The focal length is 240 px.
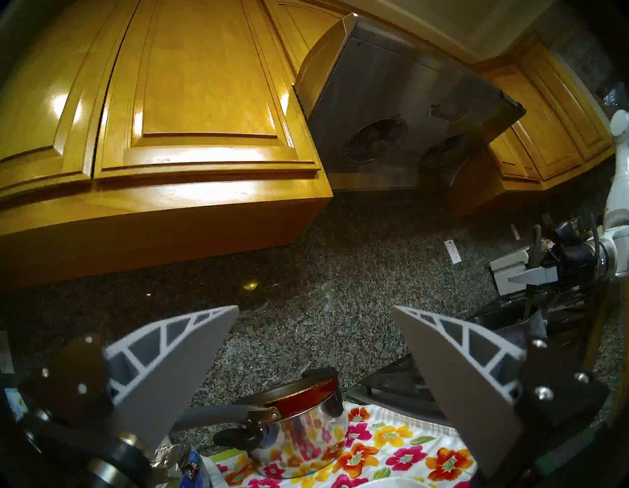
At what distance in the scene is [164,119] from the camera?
1.290 ft

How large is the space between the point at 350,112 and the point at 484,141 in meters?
0.72

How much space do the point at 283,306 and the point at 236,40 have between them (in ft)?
2.43

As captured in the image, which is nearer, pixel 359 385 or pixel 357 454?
pixel 357 454

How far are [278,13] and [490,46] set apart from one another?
1.66 meters

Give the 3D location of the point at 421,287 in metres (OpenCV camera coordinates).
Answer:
(0.418, 0.165, 0.901)

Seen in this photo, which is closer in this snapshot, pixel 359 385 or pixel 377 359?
pixel 359 385

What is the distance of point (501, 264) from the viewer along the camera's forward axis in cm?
108.0

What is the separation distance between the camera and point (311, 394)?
13.27 inches

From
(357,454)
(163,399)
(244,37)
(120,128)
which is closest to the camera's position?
(163,399)

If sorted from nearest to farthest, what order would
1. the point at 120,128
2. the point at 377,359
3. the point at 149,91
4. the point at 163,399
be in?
the point at 163,399, the point at 120,128, the point at 149,91, the point at 377,359

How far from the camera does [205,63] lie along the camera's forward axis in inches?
18.82

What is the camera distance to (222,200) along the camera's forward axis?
1.353ft

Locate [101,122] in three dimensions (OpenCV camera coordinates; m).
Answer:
(-0.373, -0.215, 0.339)

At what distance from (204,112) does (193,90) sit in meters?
0.07

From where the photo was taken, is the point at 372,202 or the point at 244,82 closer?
the point at 244,82

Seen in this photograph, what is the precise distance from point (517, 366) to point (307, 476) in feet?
1.32

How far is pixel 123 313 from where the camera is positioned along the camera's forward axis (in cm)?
50.4

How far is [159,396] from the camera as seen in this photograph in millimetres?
65

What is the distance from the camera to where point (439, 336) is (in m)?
0.07

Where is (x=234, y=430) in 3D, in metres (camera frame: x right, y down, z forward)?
(-0.111, 0.260, 0.298)

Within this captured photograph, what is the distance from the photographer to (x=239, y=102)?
1.565 feet

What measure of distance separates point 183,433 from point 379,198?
3.258 ft
